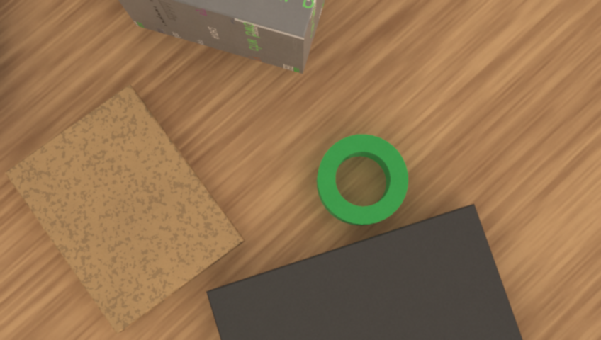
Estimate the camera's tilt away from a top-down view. 7°.
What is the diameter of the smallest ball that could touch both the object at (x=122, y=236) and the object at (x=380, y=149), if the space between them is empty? 0.051 metres.
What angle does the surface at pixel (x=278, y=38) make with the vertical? 0°.
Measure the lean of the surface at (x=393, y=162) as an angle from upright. 90°.
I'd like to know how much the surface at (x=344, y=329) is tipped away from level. 0°.
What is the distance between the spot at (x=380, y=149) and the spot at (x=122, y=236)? 0.157 metres.
